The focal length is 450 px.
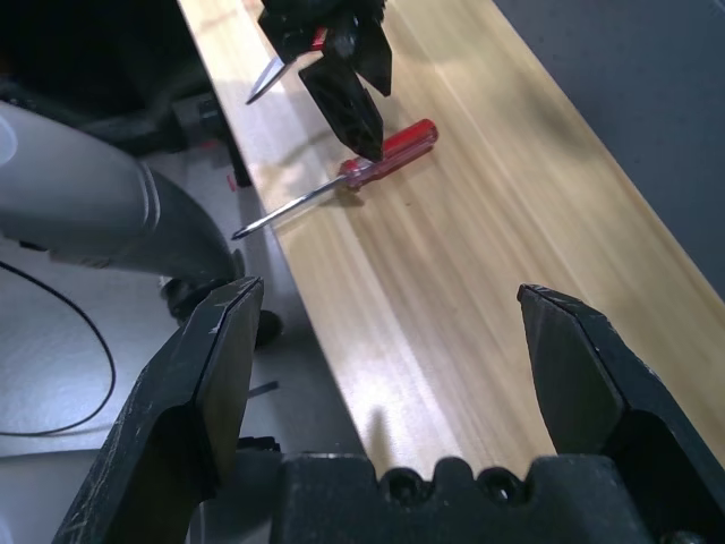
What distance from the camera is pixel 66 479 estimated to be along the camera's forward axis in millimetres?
248

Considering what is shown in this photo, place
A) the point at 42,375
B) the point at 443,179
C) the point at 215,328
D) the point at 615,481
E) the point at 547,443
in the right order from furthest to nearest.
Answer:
1. the point at 42,375
2. the point at 443,179
3. the point at 547,443
4. the point at 215,328
5. the point at 615,481

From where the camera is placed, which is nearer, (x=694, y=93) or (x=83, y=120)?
(x=694, y=93)

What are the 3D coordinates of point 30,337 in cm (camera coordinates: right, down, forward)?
(-64.1, 12.1, 88.0)

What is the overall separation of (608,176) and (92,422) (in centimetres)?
90.2

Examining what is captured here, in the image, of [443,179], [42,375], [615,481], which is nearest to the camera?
[615,481]

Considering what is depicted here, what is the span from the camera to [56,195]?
1.030 feet

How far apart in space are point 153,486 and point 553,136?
0.40 metres

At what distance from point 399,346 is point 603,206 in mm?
204

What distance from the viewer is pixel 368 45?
0.29 meters

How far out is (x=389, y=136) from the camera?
14.43 inches

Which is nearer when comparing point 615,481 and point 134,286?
point 615,481

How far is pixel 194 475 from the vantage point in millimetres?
84

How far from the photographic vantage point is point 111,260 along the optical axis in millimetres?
391

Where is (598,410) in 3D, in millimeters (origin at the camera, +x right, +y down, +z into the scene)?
(47, 26, 85)

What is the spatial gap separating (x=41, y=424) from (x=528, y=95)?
37.36 inches

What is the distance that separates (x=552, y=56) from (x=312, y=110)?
0.730ft

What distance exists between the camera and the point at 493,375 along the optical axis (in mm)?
293

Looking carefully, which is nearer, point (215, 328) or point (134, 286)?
point (215, 328)

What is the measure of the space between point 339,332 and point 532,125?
249 millimetres

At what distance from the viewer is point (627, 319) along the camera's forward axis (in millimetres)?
316

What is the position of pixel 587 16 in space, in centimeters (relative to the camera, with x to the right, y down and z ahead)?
(18.5, -20.6, 35.2)

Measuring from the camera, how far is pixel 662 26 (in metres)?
0.30
